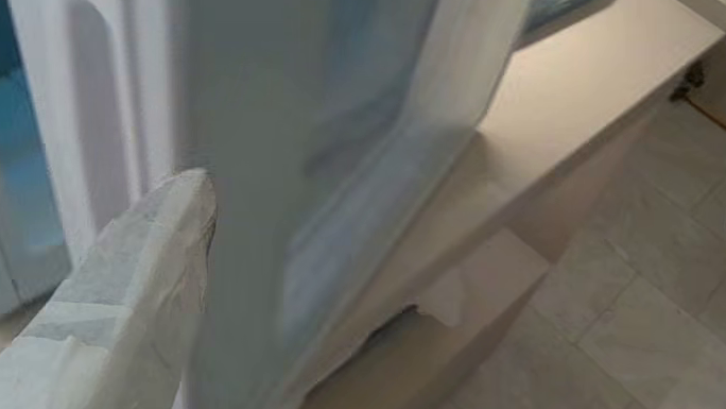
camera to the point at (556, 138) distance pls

0.614 meters

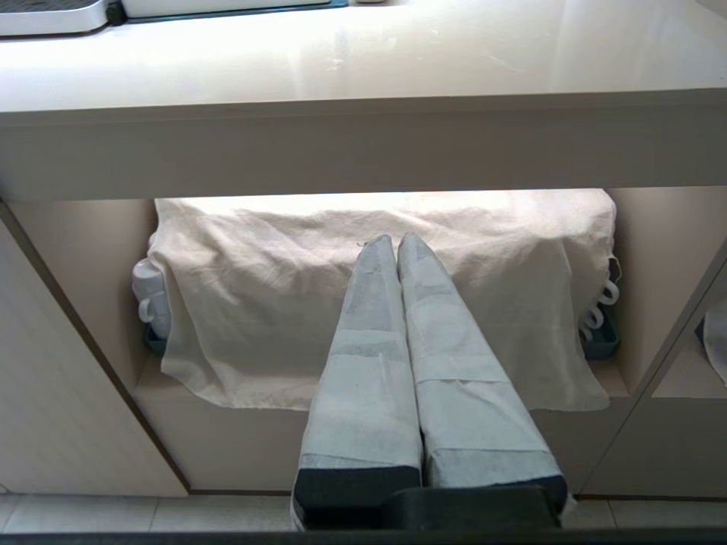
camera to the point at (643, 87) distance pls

0.435 meters

